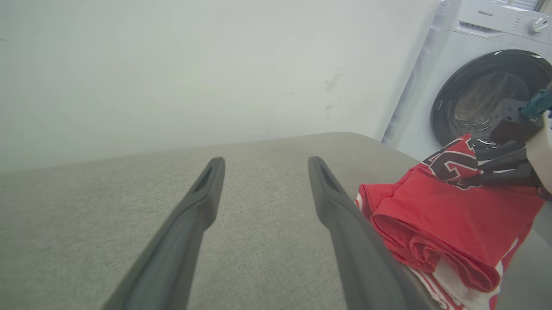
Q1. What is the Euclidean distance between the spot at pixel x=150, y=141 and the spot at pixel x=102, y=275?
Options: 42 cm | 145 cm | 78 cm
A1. 42 cm

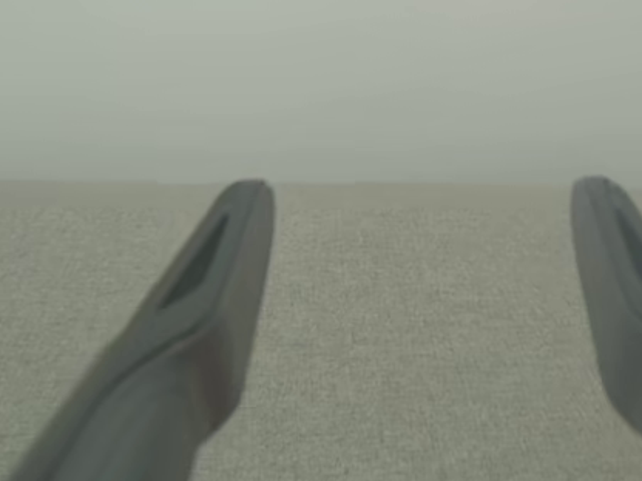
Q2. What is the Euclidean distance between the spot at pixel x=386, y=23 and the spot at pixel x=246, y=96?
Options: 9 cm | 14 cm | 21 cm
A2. 14 cm

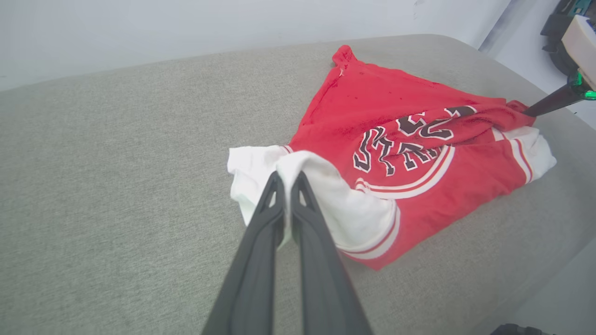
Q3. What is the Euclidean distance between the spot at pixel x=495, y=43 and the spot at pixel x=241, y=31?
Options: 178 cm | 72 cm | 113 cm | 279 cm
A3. 113 cm

